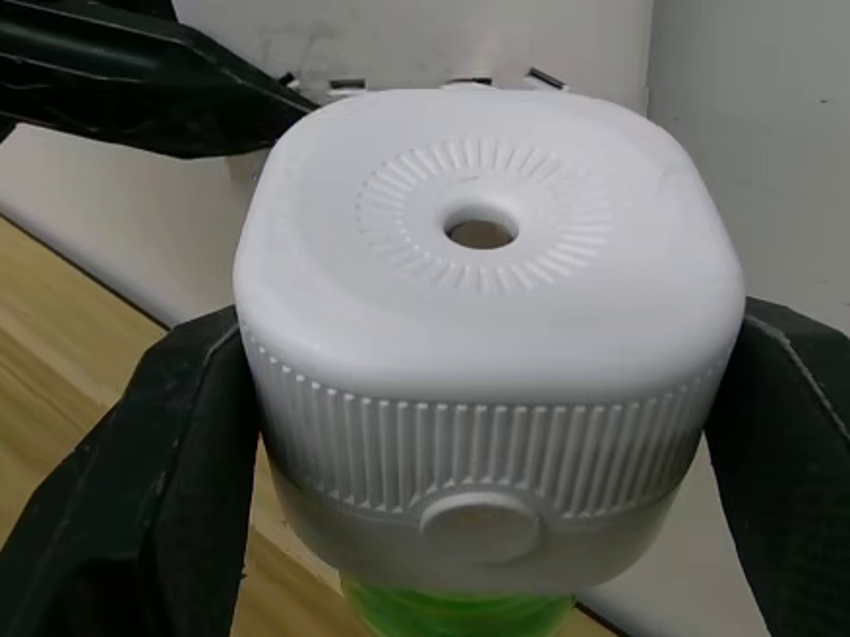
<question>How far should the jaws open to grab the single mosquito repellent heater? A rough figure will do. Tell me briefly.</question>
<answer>Around 5cm across.</answer>
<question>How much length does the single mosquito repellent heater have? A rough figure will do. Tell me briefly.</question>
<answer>around 8cm</answer>
